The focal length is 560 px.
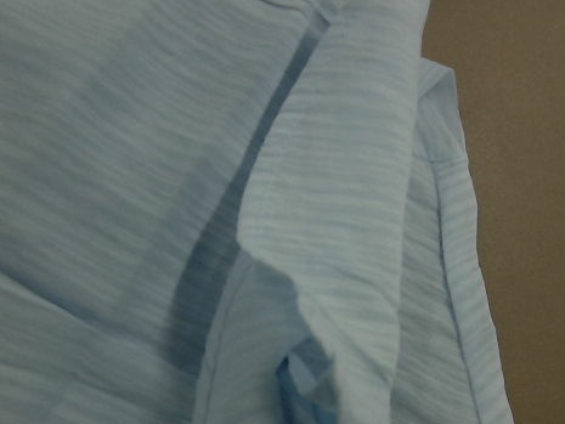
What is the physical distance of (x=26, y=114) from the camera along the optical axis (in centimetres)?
19.5

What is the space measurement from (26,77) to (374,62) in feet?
0.399

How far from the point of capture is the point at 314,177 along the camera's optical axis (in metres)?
0.187

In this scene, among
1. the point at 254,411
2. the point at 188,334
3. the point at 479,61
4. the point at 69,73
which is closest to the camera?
the point at 254,411

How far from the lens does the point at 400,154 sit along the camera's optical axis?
0.197 meters

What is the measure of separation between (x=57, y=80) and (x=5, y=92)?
0.018m

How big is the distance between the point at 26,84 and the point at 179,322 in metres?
0.099

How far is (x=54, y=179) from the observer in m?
0.189

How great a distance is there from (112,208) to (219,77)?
0.066 m

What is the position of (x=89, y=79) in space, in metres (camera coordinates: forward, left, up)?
(0.205, 0.069, 0.047)

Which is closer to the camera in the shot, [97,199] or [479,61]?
[97,199]

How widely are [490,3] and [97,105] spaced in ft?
0.596

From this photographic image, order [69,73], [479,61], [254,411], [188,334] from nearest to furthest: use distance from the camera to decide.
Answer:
[254,411]
[188,334]
[69,73]
[479,61]

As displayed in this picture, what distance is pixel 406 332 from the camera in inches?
7.75

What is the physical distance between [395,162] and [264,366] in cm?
8.7

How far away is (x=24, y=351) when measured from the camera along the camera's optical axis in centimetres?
16.6

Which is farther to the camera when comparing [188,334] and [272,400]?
[188,334]

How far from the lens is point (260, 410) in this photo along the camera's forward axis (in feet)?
0.467

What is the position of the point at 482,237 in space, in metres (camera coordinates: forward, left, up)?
(0.217, -0.078, -0.010)

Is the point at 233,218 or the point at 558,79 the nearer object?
the point at 233,218

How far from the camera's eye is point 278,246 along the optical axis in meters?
0.174

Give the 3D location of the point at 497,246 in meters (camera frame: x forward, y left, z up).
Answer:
(0.217, -0.084, -0.013)

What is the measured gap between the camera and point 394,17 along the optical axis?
0.208 meters
